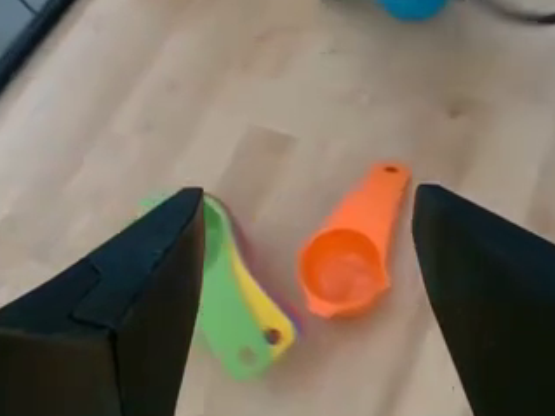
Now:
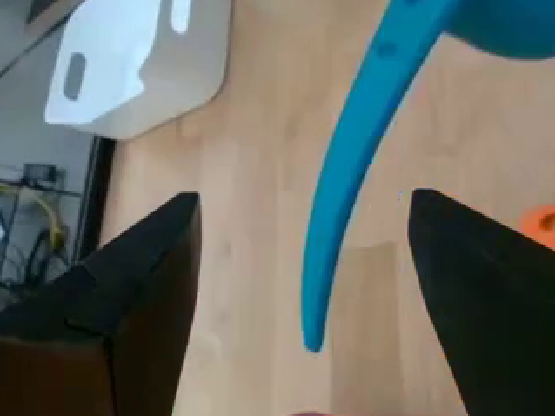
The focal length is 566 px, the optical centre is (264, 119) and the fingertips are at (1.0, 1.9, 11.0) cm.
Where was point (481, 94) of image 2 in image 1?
[395, 87]
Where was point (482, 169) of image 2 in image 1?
[372, 126]
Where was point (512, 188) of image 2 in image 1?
[380, 144]
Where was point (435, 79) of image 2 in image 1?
[375, 61]
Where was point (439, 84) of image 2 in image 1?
[375, 65]
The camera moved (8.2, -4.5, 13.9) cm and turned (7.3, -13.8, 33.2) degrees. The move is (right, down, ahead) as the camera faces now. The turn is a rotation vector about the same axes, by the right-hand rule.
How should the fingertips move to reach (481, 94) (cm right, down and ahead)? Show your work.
Match in image 1: (395, 87)
Lens distortion: small
Corrected for the turn = (395, 87) rotated by (-7.3, 13.8, -33.2) degrees = (518, 44)
Shift in y = 44 - 94 = -50 px
Pixels from centre = 44 - 119 = -75 px
Depth = (focal length * move down - pixels from centre * move ahead) / shift = (566 * (-4.5) - (-75) * 13.9) / (-50) = (-2547 - (-1042.5)) / (-50) = -1504.5 / (-50) = 30.1 cm
Right of the camera = (x - centre x) * depth / focal length = (481 - 264) * 30.1 / 566 = 11.5 cm
Down from the camera = (y - centre y) * depth / focal length = (94 - 119) * 30.1 / 566 = -1.3 cm
Offset = (right, down, depth) - fingertips = (11.5, -1.3, 30.1) - (1.0, 1.9, 11.0) = (10.5, -3.2, 19.1) cm
Would closing now pinch that exact spot? no
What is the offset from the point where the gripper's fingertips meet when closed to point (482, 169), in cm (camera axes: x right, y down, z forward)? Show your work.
Match in image 1: (372, 126)
Lens distortion: small
Corrected for the turn = (372, 126) rotated by (-7.3, 13.8, -33.2) degrees = (522, 92)
Shift in y = 92 - 169 = -77 px
Pixels from centre = 92 - 119 = -27 px
Depth = (focal length * move down - pixels from centre * move ahead) / shift = (566 * (-4.5) - (-27) * 13.9) / (-77) = (-2547 - (-375.3)) / (-77) = -2171.7 / (-77) = 28.2 cm
Right of the camera = (x - centre x) * depth / focal length = (482 - 264) * 28.2 / 566 = 10.9 cm
Down from the camera = (y - centre y) * depth / focal length = (169 - 119) * 28.2 / 566 = 2.5 cm
Offset = (right, down, depth) - fingertips = (10.9, 2.5, 28.2) - (1.0, 1.9, 11.0) = (9.9, 0.6, 17.2) cm
Would closing now pinch that exact spot? no
